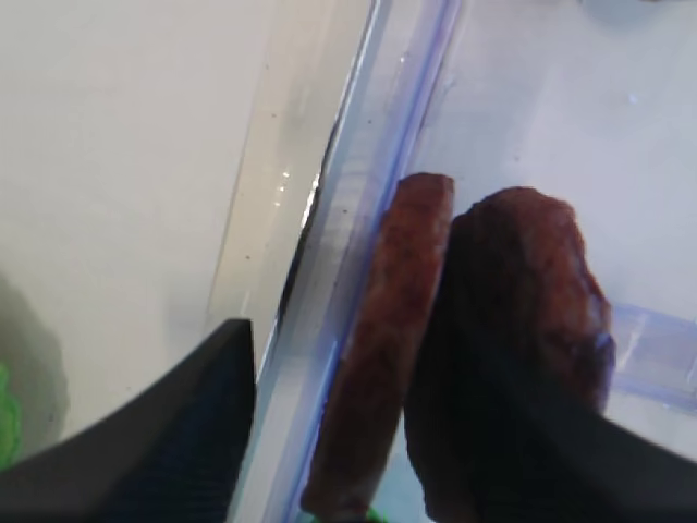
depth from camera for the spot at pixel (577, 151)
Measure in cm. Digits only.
19.5
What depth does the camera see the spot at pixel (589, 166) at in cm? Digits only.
19.7
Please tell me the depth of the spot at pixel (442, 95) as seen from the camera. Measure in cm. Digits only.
18.5
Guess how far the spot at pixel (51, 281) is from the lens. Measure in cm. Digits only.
17.8
